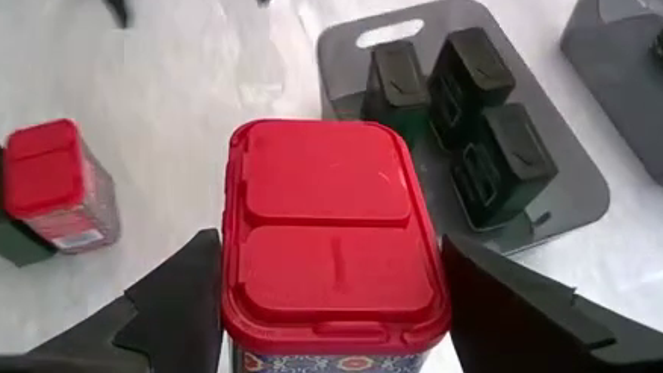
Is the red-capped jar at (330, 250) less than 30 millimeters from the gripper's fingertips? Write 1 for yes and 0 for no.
1

